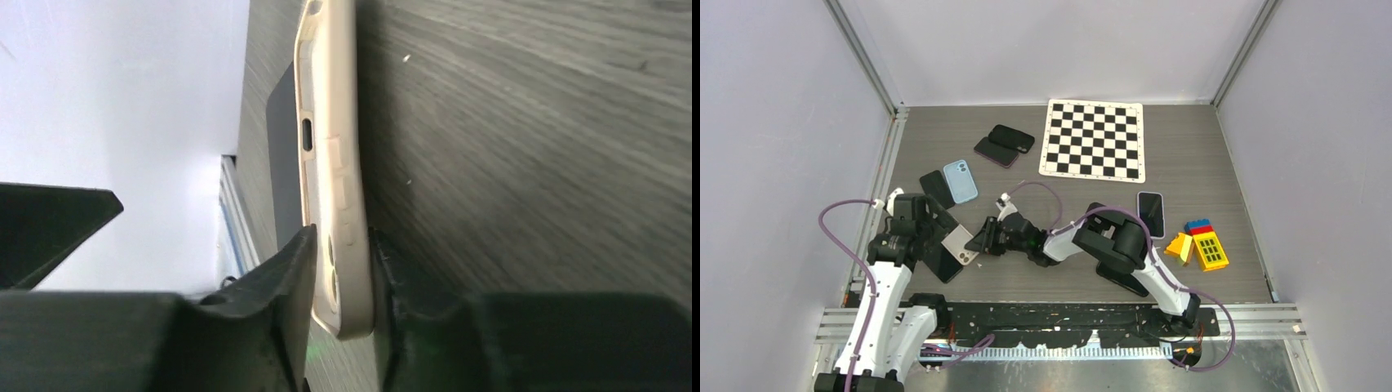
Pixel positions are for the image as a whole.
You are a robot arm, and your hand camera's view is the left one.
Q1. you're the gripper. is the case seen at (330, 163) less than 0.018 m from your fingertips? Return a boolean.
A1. false

